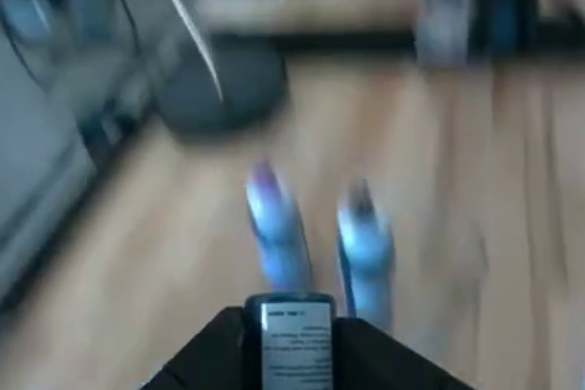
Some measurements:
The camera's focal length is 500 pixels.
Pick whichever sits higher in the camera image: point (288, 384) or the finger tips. the finger tips
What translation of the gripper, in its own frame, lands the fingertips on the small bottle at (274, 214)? 4 millimeters to the right, 32 millimeters down, 205 millimeters forward
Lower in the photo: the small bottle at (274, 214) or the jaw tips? the jaw tips
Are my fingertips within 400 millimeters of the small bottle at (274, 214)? yes
